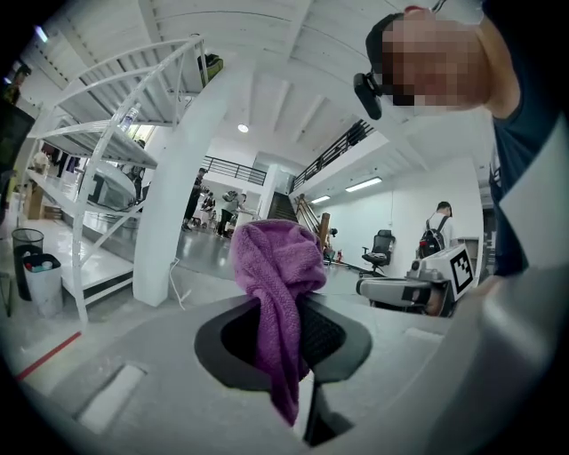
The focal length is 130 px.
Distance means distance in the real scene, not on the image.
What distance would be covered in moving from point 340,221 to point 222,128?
7.552 m

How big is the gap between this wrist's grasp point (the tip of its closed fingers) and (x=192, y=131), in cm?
118.3

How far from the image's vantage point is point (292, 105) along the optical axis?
15.368 feet

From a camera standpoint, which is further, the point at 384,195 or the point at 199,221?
the point at 199,221

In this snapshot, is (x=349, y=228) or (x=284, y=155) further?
(x=284, y=155)

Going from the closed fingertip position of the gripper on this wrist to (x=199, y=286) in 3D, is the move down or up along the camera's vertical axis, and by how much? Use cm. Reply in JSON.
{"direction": "down", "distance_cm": 41.3}

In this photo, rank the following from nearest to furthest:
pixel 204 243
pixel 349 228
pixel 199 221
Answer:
1. pixel 204 243
2. pixel 349 228
3. pixel 199 221

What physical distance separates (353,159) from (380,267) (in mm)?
2548

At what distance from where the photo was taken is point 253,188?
669.6cm

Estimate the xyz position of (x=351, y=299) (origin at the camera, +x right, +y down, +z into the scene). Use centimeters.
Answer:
(71.1, 76.3, 118.6)

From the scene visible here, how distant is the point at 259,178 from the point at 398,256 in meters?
6.711

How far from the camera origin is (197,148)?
83.9cm

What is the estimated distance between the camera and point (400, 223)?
246.9 cm

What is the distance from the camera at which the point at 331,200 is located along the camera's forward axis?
5.326m

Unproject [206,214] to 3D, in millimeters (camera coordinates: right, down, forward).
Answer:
(-2936, -438, 4799)

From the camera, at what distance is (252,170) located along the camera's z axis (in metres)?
6.733

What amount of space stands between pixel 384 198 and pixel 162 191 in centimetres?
420.7

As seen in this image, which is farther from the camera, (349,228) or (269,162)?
(269,162)

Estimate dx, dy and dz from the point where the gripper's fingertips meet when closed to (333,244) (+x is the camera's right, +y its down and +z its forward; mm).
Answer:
(1806, 617, 4416)

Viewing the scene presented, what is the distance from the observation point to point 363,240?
11.201 feet

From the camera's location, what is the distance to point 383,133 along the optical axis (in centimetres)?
158.5

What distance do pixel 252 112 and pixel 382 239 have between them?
24.266 feet

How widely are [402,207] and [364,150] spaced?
158.6 cm

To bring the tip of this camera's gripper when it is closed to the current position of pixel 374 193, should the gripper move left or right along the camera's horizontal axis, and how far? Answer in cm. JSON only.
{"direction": "right", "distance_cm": 263.4}

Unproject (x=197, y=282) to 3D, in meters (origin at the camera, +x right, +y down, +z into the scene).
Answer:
(-0.643, 0.430, 0.879)

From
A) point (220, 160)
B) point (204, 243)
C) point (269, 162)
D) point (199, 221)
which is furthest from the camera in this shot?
point (269, 162)

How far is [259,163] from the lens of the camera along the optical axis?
22.922ft
